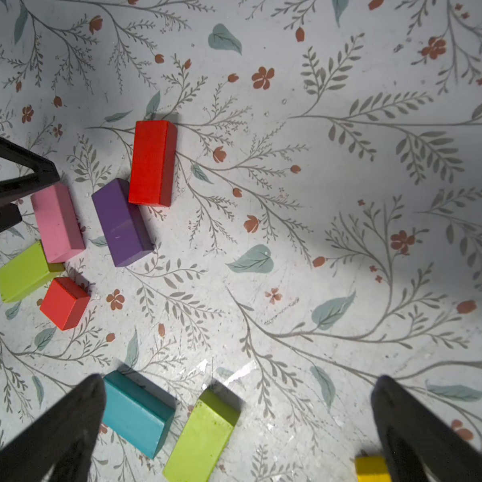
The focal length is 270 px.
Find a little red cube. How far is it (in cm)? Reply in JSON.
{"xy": [64, 302], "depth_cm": 22.2}
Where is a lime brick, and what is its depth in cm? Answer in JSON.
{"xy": [201, 434], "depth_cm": 18.3}
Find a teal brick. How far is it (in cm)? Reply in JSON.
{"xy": [135, 413], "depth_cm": 19.8}
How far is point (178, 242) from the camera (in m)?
0.213
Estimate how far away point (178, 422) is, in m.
0.203
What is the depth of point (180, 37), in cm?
22.2
